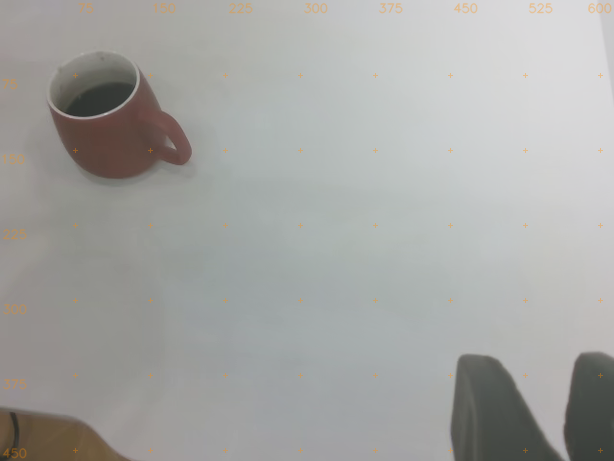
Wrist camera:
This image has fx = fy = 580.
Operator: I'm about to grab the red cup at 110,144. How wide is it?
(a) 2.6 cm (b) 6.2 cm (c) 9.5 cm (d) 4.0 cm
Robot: c
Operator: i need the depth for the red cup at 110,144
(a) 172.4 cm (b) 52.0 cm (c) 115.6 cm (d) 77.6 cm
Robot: b
